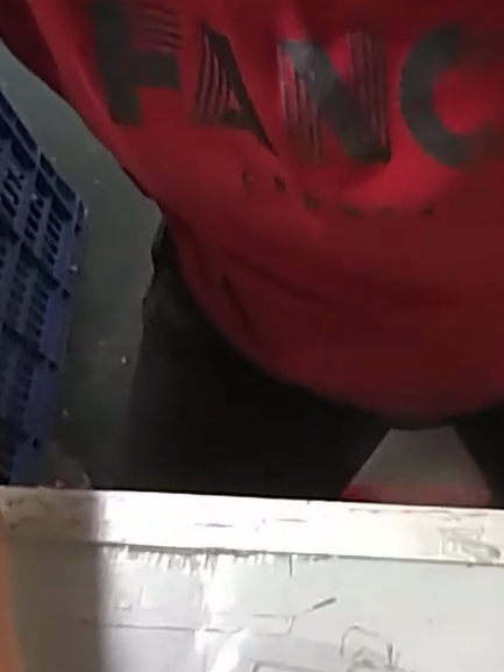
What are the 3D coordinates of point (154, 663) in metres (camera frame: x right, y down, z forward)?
(-0.041, 0.142, 0.327)

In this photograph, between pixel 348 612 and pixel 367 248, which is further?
pixel 348 612

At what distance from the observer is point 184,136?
264mm

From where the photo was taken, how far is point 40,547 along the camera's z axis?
37.0 centimetres

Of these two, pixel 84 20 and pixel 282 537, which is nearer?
pixel 84 20

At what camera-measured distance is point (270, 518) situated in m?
0.344

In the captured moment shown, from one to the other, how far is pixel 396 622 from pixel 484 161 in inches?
7.88

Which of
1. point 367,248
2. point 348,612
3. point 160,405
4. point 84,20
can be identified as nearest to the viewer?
point 84,20

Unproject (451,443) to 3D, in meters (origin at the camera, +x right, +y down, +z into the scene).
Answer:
(0.149, 0.080, 0.542)

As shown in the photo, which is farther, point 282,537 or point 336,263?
point 282,537

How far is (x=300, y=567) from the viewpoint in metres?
0.333

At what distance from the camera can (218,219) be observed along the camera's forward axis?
305 millimetres

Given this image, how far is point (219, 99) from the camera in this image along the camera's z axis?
249 millimetres

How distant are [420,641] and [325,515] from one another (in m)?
0.070

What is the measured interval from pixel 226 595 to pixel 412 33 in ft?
0.788

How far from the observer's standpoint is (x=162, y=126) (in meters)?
0.262

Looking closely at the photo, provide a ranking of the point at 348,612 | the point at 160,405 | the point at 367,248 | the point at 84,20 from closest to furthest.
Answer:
1. the point at 84,20
2. the point at 367,248
3. the point at 348,612
4. the point at 160,405

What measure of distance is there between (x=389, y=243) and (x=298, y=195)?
0.039m

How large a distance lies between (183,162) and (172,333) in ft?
0.768

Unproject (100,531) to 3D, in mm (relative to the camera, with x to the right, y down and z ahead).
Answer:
(-67, 90, 351)

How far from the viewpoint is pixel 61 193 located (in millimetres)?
1271

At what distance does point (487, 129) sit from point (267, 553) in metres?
0.207

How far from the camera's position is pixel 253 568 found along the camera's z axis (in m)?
0.336
